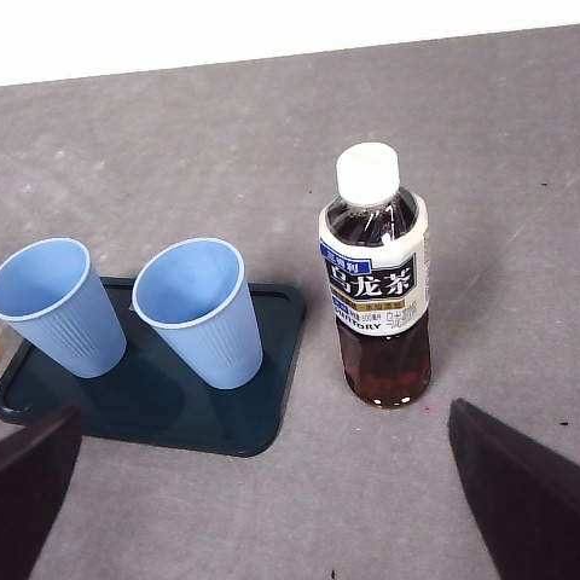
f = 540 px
A grasp on the bottle seen at (373,238) requires a jaw opening of about 2.1 in.
The bottle seen at (373,238) lies at roughly 10.9 in from the camera.
